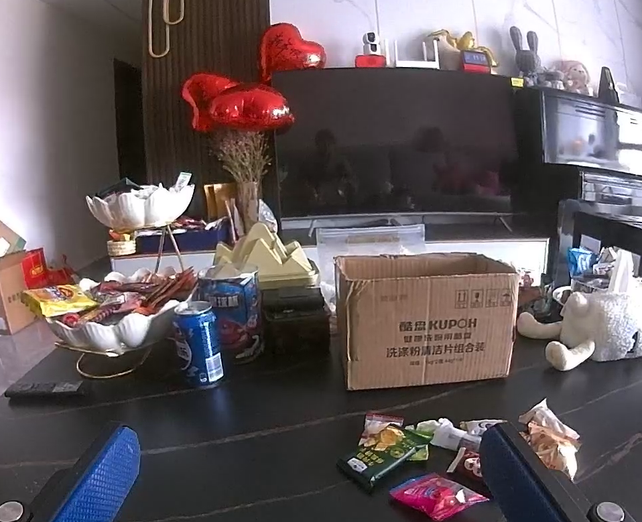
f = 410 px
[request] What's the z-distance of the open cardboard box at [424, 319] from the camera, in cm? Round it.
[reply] about 49 centimetres
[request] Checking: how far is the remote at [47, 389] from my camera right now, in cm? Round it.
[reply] about 50 centimetres
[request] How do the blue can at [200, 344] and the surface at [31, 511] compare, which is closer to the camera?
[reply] the surface at [31, 511]
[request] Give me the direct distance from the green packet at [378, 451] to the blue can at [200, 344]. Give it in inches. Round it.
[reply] about 11 inches
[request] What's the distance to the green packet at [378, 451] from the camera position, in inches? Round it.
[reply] about 15 inches
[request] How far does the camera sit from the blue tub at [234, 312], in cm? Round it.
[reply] about 59 centimetres
